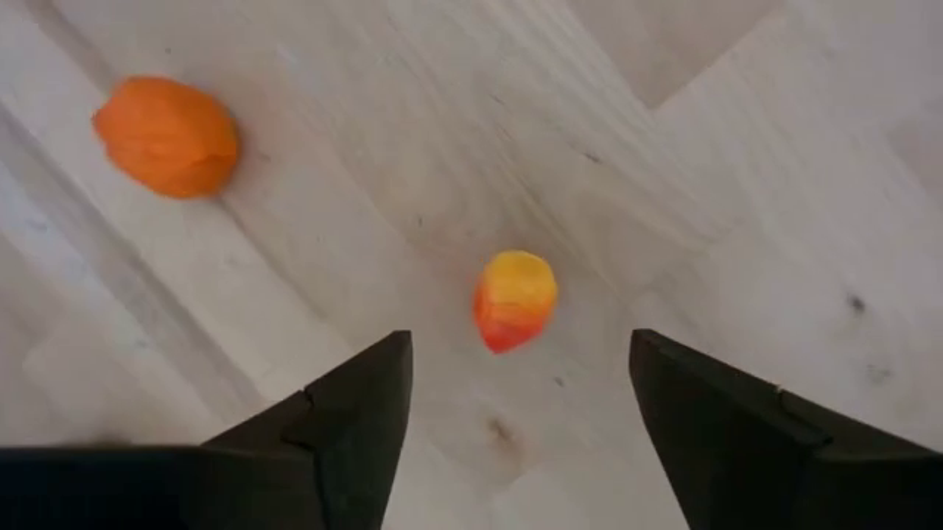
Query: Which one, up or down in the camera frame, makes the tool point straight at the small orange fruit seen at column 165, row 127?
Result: up
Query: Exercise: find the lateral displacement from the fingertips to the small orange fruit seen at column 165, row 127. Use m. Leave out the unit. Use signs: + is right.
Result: -0.110
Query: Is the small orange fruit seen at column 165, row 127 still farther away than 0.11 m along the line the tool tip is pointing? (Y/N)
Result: N
